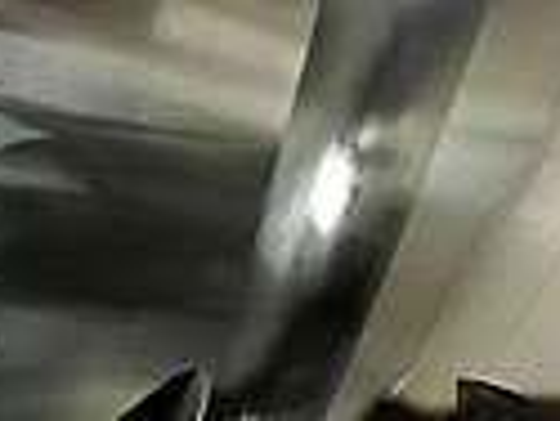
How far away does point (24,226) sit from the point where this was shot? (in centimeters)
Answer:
approx. 15.4 cm
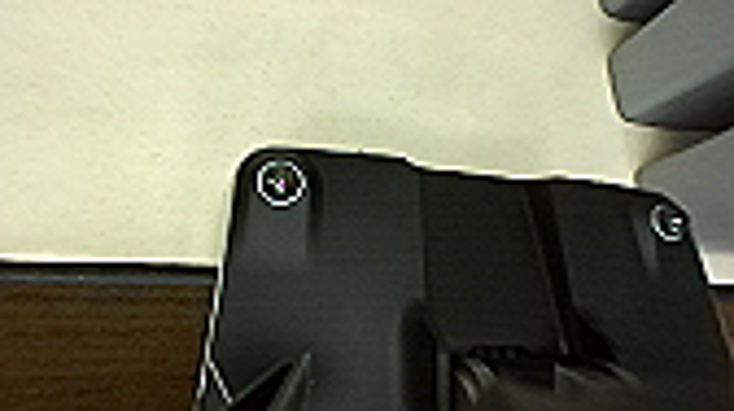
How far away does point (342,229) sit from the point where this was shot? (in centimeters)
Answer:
approx. 45.7 cm
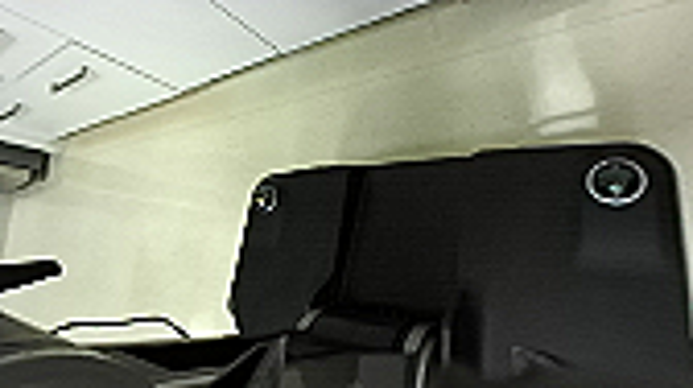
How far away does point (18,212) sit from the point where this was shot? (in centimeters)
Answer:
approx. 219.8 cm
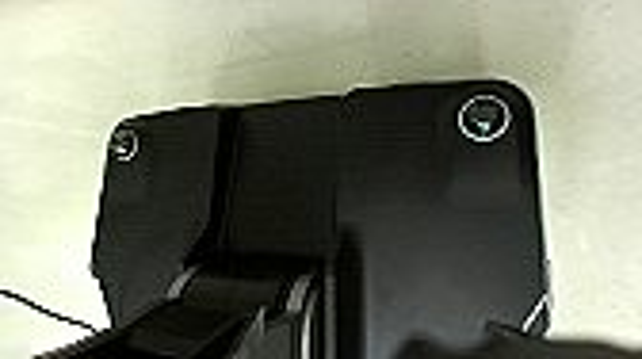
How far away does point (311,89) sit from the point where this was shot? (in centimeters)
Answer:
approx. 77.7 cm
